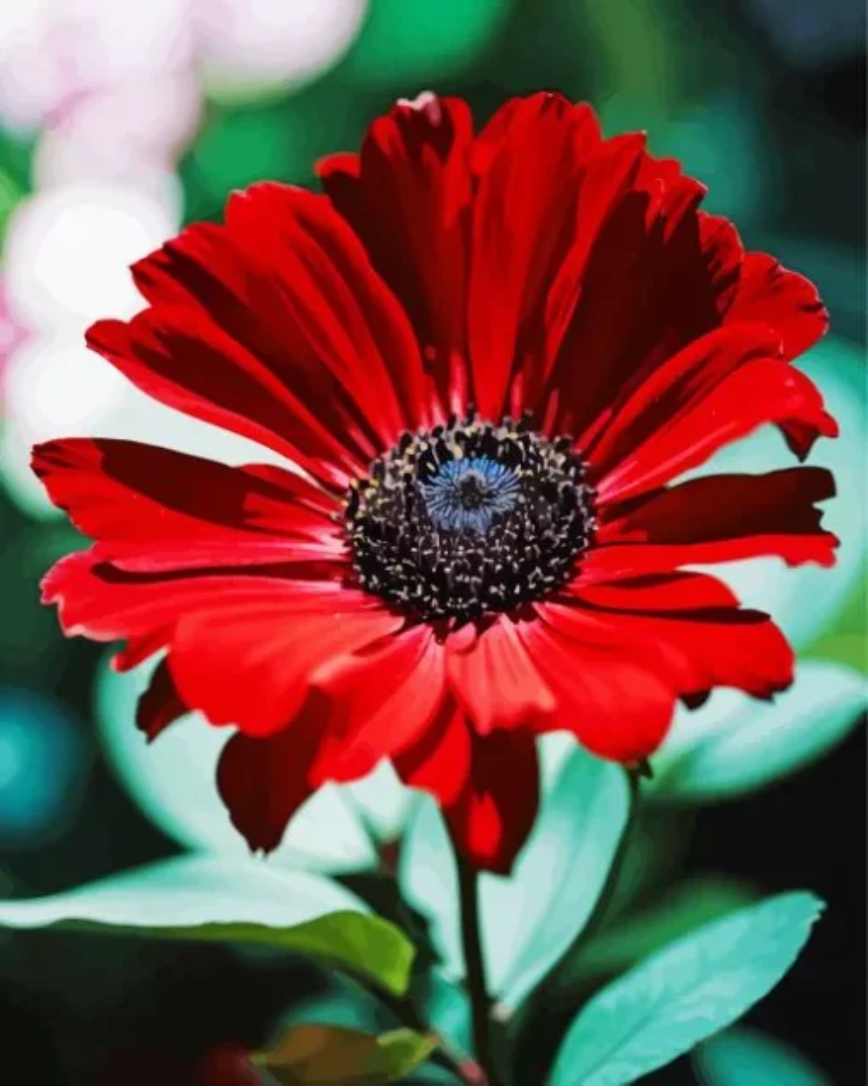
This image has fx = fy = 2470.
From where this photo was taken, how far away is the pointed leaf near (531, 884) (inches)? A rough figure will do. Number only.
10
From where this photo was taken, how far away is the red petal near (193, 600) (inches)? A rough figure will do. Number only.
8
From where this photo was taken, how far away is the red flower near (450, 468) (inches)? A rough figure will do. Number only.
9
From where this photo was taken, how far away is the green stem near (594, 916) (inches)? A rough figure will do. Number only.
9
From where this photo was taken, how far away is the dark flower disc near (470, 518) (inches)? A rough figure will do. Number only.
9
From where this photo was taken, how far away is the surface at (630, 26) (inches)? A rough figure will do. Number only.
12
